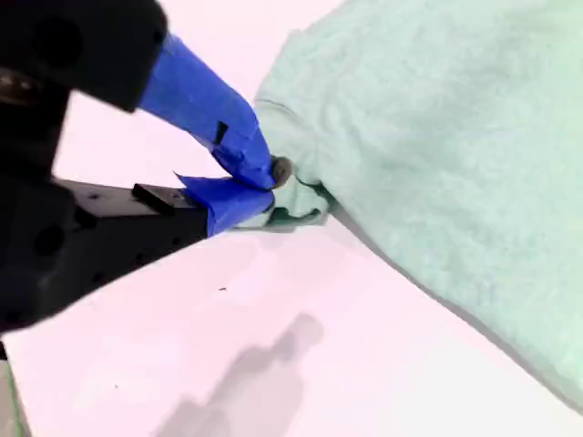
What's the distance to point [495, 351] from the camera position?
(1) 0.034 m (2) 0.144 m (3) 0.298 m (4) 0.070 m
2
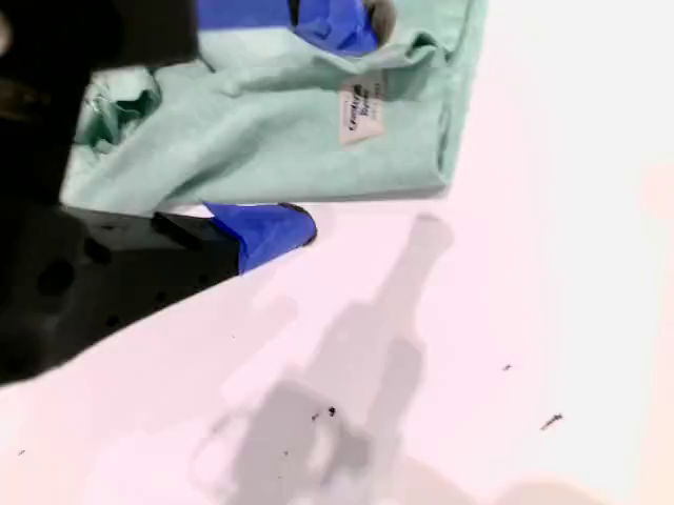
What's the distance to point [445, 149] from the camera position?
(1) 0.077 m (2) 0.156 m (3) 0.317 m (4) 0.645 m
2
